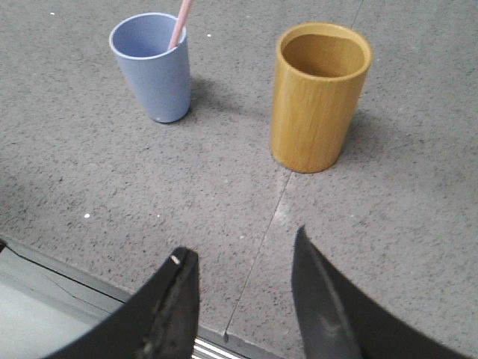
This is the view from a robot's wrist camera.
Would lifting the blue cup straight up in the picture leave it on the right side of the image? no
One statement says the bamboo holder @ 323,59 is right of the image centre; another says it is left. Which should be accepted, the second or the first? the first
